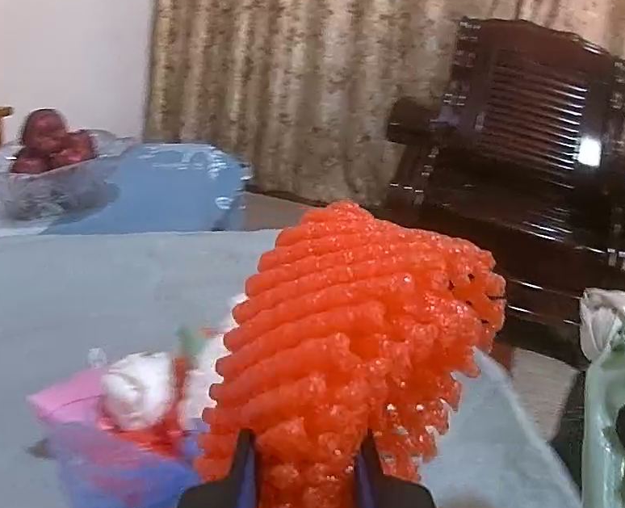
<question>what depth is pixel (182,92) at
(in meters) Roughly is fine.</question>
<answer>2.45m</answer>
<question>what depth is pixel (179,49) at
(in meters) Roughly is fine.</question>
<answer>2.38m</answer>
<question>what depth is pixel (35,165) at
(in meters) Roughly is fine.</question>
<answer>0.64m</answer>
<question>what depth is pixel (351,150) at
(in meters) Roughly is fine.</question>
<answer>2.28m</answer>
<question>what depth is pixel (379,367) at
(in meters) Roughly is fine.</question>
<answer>0.10m</answer>
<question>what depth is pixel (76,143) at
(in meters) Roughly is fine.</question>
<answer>0.68m</answer>
